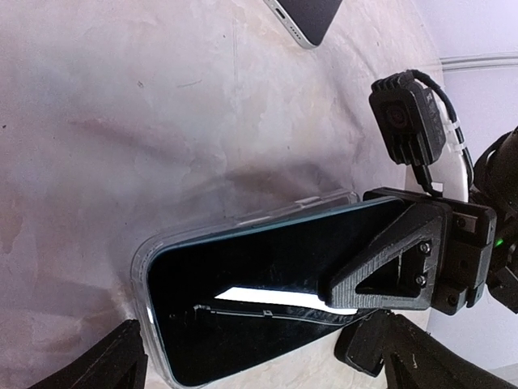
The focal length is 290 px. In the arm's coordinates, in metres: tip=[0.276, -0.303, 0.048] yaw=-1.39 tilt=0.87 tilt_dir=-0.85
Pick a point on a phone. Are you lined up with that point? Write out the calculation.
Phone: pixel (306, 19)
Where the gripper would land, going straight down: (223, 316)
Offset right in the image ~ 0.075 m
Offset up in the image ~ 0.160 m
Image right, in the arm's axes = (cos(yaw), sin(yaw)) = (cos(-1.39), sin(-1.39)) = (0.180, -0.984)
Image up, in the arm's axes = (-sin(yaw), cos(yaw)) = (0.984, 0.180)
Move = offset right * image right + offset up * image up = 0.075 * (0.180, -0.984) + 0.160 * (0.984, 0.180) = (0.171, -0.045) m
New position = tip + move = (0.276, -0.303) + (0.171, -0.045) = (0.447, -0.348) m
Length of the move = sqrt(0.171**2 + (-0.045)**2) = 0.177 m
Lined up (within 0.02 m)? 0.177 >= 0.02, so no
